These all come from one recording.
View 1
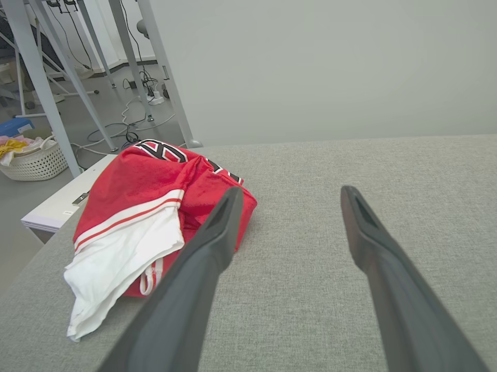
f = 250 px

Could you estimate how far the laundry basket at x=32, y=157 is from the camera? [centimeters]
It's about 114.0cm away.

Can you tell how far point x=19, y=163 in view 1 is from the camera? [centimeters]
I'd say 113.3cm.

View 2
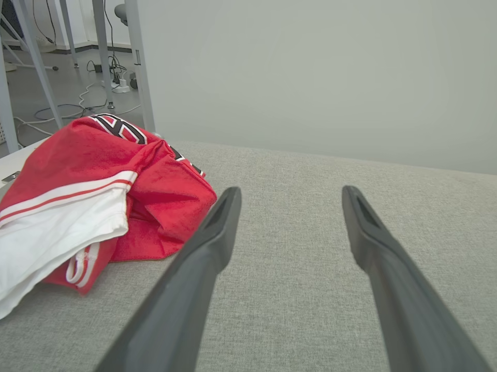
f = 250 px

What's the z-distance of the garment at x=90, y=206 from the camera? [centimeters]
That's 23.2cm.

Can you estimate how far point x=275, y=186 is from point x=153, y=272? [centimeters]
17.8cm

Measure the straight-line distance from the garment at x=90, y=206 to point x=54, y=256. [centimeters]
Somewhere around 4.8cm.

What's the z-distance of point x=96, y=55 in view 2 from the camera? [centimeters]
About 248.8cm from the camera.

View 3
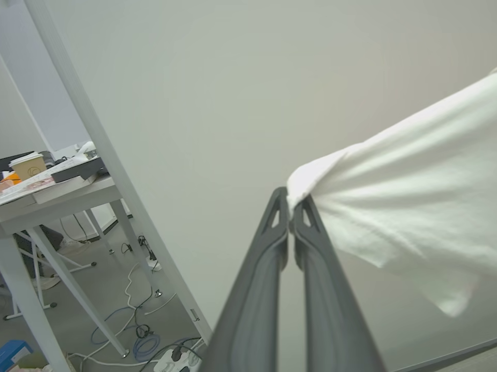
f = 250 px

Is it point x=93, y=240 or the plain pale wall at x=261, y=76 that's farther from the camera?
Point x=93, y=240, by depth.

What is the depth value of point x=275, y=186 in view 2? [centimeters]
It's about 34.4cm away.

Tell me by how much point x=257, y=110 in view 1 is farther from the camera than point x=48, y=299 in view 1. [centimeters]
My estimate is 39.0cm.

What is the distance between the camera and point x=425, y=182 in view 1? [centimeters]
Estimated at 30.2cm.

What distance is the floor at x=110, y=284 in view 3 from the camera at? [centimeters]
It's about 181.0cm away.

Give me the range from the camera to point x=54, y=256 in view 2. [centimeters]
It's 19.9cm away.

